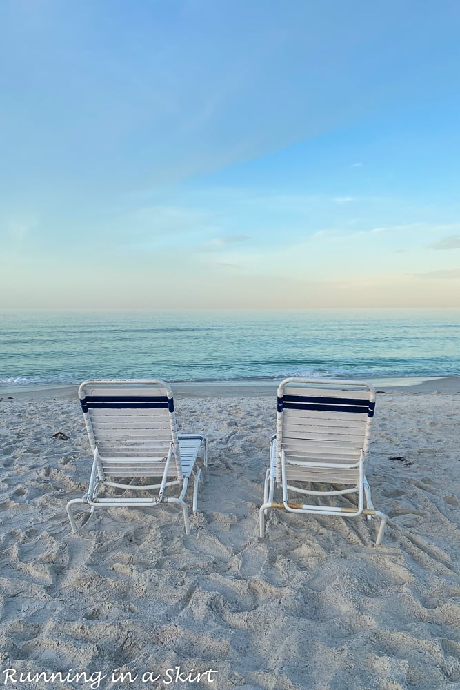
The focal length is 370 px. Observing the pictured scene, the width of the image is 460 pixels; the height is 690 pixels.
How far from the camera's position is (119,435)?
3.36 meters

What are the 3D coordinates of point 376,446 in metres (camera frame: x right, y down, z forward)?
(2.22, 1.54, 5.53)

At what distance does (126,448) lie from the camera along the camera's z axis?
3.42 m

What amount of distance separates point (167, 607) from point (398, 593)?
156 centimetres

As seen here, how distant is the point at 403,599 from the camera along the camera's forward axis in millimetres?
2418

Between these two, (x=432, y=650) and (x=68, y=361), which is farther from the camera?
(x=68, y=361)

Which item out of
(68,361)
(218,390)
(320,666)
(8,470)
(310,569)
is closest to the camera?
(320,666)

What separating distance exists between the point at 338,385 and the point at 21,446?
484 centimetres

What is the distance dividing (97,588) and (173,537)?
0.76m

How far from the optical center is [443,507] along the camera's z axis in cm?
364

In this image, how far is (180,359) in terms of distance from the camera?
72.7ft

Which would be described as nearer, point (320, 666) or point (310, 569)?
point (320, 666)

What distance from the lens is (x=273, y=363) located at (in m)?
20.4

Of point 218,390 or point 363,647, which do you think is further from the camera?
point 218,390

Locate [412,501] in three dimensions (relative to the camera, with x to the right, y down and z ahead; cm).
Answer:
(190, 162, 380)

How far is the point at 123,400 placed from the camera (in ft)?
10.4

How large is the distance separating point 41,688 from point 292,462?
7.29ft

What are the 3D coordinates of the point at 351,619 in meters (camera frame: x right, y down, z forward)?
(0.75, 1.71, 2.27)

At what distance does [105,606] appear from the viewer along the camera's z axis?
7.81 ft

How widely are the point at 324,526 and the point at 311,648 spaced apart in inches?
51.4

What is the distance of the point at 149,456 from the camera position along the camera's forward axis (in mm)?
3451

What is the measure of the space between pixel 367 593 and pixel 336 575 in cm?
23

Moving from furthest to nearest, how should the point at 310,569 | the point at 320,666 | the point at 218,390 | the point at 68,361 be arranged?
the point at 68,361, the point at 218,390, the point at 310,569, the point at 320,666
